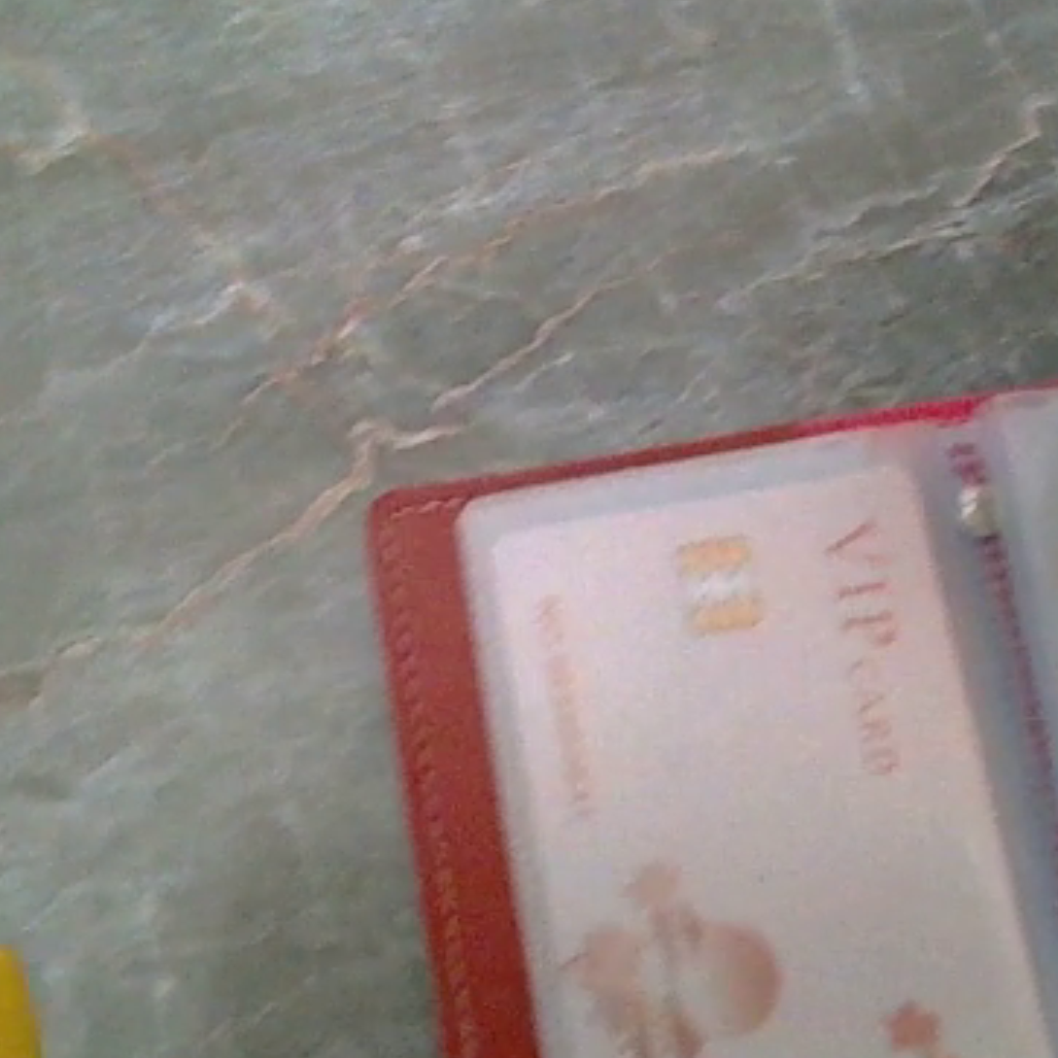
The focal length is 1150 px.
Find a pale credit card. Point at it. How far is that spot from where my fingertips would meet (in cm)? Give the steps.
Where the fingertips would meet: at (589, 975), depth ≈ 9.4 cm
Pale credit card: at (794, 1030), depth ≈ 14.2 cm
Forward = object depth − fingertip depth = 14.2 − 9.4 = 4.8 cm
Right of the fingertips ≈ 2.6 cm
Down from the fingertips ≈ 2.5 cm
Straight-line distance = √(forward² + right² + down²) = √(4.8² + 2.6² + 2.5²) = 6.0 cm
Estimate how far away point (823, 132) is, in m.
0.17
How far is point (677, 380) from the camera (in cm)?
15.9
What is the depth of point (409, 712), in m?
0.15
